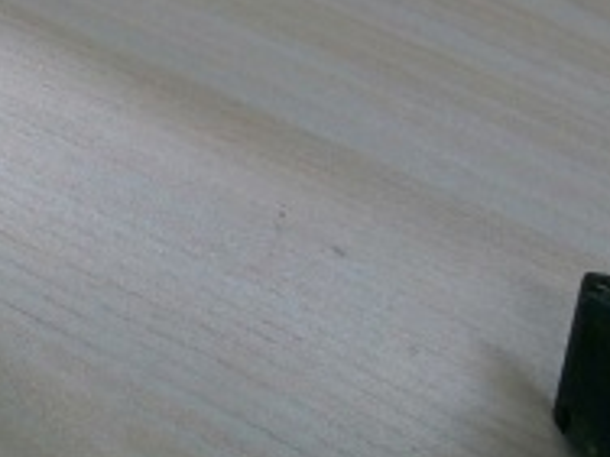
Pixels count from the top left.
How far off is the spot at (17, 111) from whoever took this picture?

4.9in

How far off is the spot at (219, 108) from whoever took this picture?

5.3in

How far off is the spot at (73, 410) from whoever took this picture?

4.1in

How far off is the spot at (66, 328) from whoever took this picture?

4.3in

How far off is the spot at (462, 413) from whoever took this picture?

4.6in

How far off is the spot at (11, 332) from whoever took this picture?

4.2in

